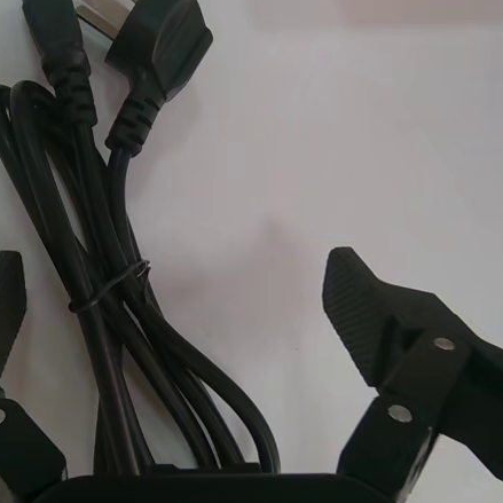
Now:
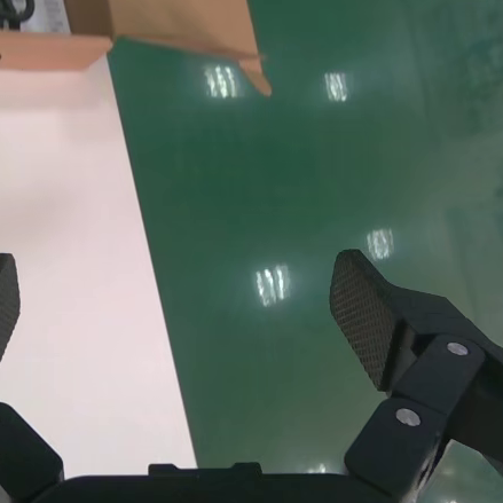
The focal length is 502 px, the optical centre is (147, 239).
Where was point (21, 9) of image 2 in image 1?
out of view
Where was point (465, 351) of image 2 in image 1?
on the gripper
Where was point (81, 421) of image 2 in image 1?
out of view
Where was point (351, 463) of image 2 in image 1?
on the gripper
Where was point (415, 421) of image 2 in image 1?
on the gripper
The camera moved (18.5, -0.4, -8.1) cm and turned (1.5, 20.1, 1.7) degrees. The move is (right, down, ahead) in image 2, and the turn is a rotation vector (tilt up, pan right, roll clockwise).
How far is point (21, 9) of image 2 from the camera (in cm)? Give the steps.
Same point in image 1: out of view, so can't triangulate
Depth ≈ 37.5 cm
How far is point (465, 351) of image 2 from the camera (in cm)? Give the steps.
Same point in image 1: it moves with the camera, so can't triangulate
Depth ≈ 9.7 cm
